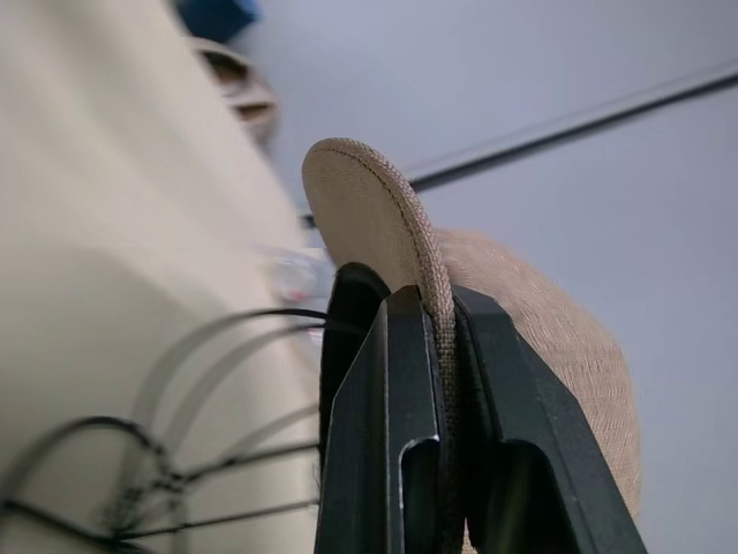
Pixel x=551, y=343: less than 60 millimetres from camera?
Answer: No
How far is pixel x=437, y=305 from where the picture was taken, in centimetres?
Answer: 7.6 centimetres
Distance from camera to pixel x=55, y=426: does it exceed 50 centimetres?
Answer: No
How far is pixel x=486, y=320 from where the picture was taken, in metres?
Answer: 0.073 metres
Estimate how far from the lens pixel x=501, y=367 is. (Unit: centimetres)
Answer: 6.5 centimetres
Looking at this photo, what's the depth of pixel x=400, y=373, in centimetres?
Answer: 6.4 centimetres
